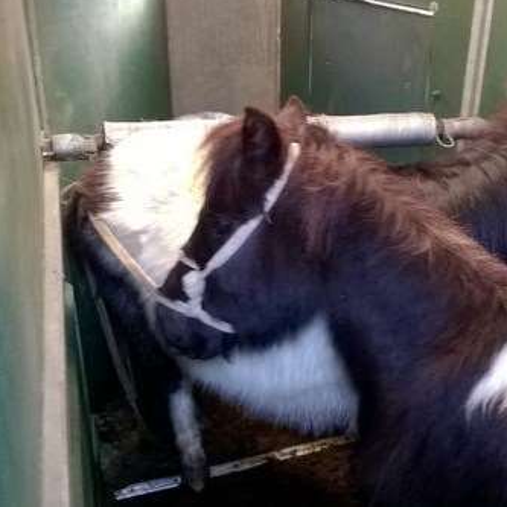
A string stretched from the surface at x=369, y=130 to the surface at x=134, y=250 would measure 2 ft.
From where the picture was taken, the horizontal metal bar seen at x=335, y=125 is about 8 ft away.
The depth of the surface at x=369, y=130 minus the depth of the surface at x=452, y=297 comes out to 3 ft.
The surface at x=134, y=250 has a depth from the camera of 7 ft.
From the look of it, the surface at x=417, y=390 is 6 ft from the camera.
